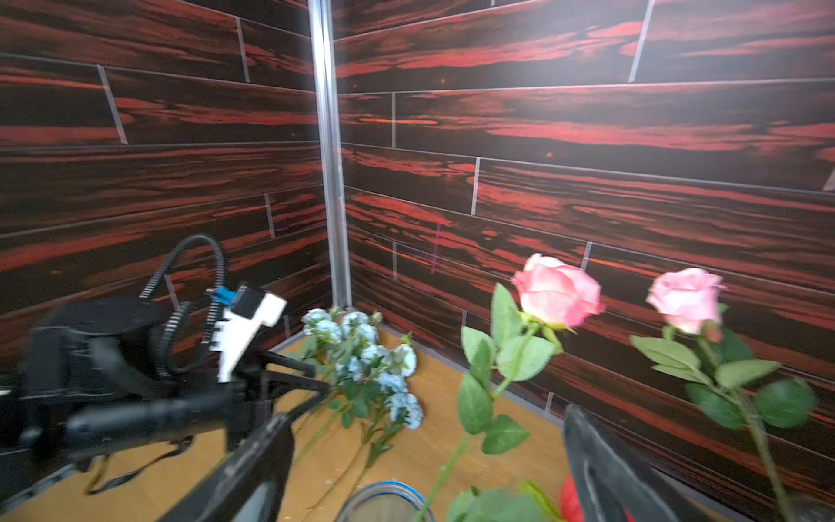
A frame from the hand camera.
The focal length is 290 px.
Input: lateral delta fingertips to the thick green artificial stem @ 749,412
Answer in cm. Round it.
Output: right 33 centimetres
Input: wrist cam says up or down from the gripper's centerline for the leaf @ 506,436?
Output: down
Input: To get my fingers lined up with the leaf @ 506,436, which way and how far do I move sideways? Answer in cm. Round it.
Output: right 7 centimetres
Input: how far ahead along the gripper direction is the leaf @ 506,436
Answer in cm. Round it.
Output: 10 centimetres
Input: From the tips of the fingers, how far forward along the approach axis is the thick green artificial stem @ 749,412? Answer in cm. Round it.
Output: 14 centimetres
